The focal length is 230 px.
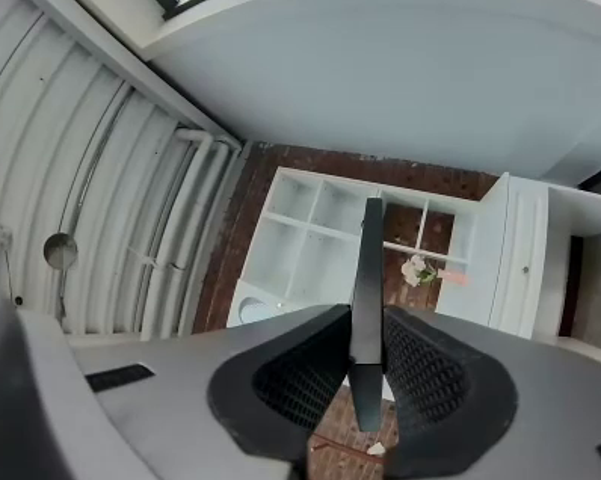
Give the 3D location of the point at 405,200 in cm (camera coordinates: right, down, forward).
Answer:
(56.1, -20.8, 112.6)

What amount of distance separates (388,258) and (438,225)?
0.372 m

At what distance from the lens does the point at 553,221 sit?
67.5 centimetres

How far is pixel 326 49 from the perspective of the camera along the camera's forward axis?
690 millimetres

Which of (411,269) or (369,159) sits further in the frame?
(369,159)

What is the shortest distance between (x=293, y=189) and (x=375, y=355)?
4.994 ft

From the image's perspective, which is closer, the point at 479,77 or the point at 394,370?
the point at 394,370

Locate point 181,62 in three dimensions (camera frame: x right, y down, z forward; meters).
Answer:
(-0.778, -0.985, 1.107)

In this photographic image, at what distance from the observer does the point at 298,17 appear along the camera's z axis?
58.2 cm

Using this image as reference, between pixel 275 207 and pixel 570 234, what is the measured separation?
1.859 metres

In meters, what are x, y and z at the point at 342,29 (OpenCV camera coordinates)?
(0.095, -0.709, 0.571)

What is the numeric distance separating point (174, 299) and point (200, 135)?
4.098ft

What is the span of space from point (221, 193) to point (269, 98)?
92.4cm

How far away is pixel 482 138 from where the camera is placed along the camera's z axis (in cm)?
79.3

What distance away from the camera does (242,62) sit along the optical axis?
3.138 ft

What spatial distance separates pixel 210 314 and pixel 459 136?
2187 mm

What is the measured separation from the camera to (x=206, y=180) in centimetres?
173.6

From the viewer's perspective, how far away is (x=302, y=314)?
0.346 feet

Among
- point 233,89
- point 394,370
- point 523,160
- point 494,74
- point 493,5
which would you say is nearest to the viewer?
point 394,370

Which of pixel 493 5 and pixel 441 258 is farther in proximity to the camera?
pixel 441 258

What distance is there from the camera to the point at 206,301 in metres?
1.986

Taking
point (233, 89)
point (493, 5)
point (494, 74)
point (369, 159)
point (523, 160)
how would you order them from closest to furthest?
1. point (493, 5)
2. point (494, 74)
3. point (523, 160)
4. point (233, 89)
5. point (369, 159)

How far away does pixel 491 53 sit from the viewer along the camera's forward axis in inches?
15.14
